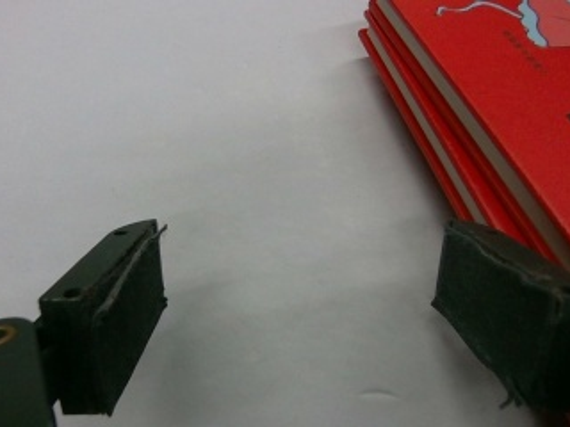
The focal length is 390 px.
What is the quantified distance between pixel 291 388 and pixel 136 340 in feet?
0.149

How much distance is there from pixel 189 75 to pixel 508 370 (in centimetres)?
14.5

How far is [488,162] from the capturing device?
0.102 m

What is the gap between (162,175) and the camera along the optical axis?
0.440ft

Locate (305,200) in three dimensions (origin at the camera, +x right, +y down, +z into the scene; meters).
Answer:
(0.007, -0.004, 0.130)

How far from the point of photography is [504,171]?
0.315 feet

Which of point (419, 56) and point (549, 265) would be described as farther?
point (419, 56)

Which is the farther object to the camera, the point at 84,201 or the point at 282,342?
the point at 84,201

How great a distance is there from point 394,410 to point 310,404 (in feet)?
0.071

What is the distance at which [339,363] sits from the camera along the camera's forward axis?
10.6 cm

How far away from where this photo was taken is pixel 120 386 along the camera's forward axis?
2.77 inches

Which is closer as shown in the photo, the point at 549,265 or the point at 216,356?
the point at 549,265

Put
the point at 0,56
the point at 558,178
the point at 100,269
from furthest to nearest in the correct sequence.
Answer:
the point at 0,56 → the point at 558,178 → the point at 100,269

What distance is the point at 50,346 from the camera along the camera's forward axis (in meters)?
0.062

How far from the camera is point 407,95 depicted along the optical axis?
126 millimetres

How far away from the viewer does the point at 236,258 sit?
0.120 meters

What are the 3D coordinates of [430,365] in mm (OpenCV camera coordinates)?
(39, 41, 106)

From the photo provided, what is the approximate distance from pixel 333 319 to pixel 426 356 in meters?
0.027

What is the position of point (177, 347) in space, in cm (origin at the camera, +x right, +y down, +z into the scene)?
(-3.0, 3.8, 10.7)

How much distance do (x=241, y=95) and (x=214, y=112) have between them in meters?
0.013

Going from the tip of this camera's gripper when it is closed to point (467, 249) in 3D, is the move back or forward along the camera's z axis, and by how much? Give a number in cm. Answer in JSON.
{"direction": "back", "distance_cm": 3.3}

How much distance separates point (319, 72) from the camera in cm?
15.7

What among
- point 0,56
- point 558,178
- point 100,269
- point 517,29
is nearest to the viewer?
point 100,269

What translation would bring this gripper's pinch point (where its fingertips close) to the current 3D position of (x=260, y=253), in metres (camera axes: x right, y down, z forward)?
(-0.013, 0.005, 0.007)

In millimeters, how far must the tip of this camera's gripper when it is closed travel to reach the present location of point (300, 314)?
22

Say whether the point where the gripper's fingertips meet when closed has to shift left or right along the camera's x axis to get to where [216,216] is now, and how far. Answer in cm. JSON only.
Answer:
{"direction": "left", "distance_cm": 2.8}

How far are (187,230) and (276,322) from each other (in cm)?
4.1
